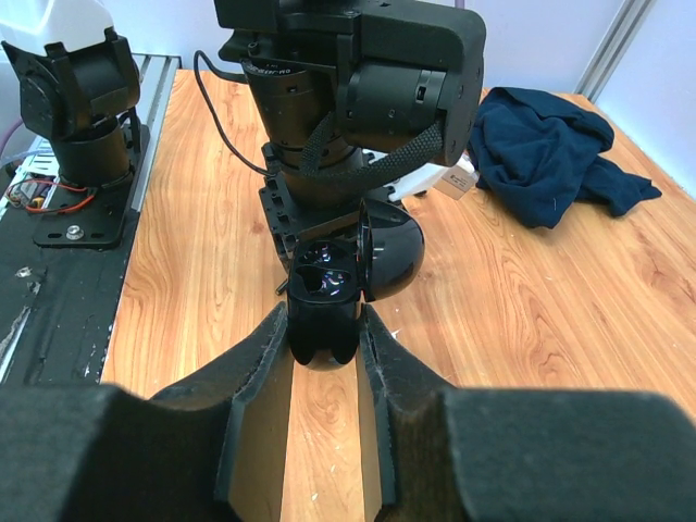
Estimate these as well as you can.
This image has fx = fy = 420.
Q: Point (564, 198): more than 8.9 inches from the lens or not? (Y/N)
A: Y
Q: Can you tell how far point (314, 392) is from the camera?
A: 12.6 inches
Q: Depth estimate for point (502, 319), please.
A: 15.4 inches
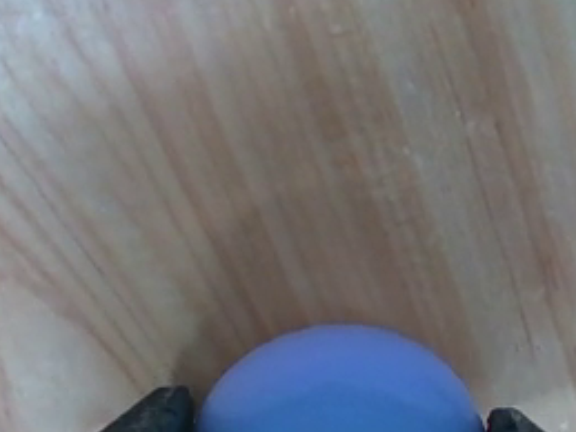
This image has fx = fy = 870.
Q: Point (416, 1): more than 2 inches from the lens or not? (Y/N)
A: Y
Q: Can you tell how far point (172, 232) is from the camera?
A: 5.6 inches
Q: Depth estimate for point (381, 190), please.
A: 5.5 inches
